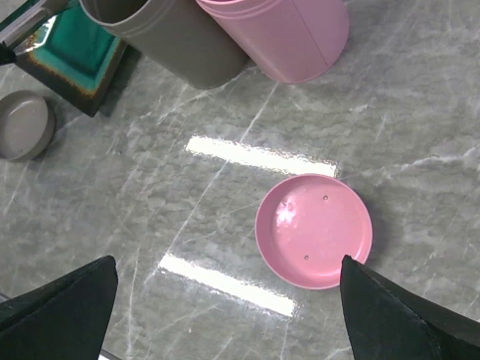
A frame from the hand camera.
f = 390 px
distance from camera to the pink lid at <313, 222> in millimeters?
It's 390 mm away.
how far in front of the tool tip is the pink lunch box cylinder at <290, 25>, along the approach
(in millimeters)
Around 238 mm forward.
Does the hand's line of travel pass the pink lunch box cylinder at <290, 25> at a distance of 20 mm or less? Return a boolean.
false
